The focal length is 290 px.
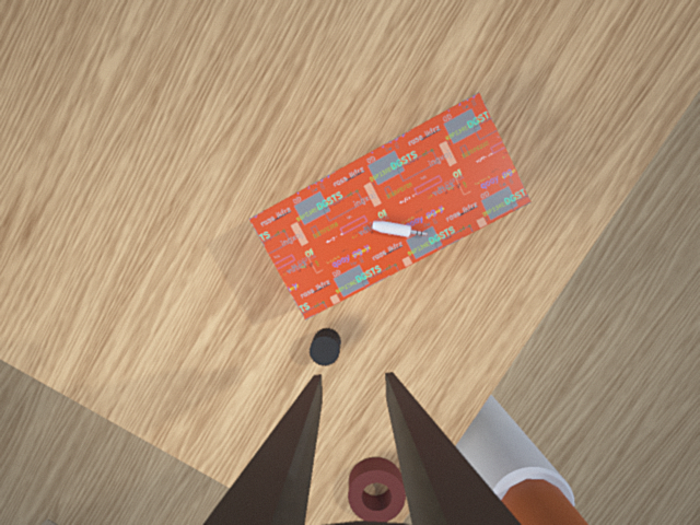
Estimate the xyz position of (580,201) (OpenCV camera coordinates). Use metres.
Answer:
(0.233, -0.061, 0.297)

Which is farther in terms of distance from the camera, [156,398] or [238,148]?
[156,398]

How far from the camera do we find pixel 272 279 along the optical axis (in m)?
0.309

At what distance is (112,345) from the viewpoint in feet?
1.045

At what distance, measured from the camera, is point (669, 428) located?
3.331 ft

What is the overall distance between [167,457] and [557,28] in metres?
1.475

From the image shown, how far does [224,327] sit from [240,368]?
47 millimetres

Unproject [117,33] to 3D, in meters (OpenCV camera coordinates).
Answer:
(-0.229, -0.225, 0.289)

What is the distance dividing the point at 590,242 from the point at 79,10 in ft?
1.833

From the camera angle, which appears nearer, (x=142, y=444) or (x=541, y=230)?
(x=541, y=230)

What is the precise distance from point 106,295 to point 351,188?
28.9cm

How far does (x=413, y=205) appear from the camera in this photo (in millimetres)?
232

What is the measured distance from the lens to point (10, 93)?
29.6 cm

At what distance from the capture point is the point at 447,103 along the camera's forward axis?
29.0cm

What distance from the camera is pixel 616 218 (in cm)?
95.3

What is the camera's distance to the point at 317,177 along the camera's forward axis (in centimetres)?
29.9
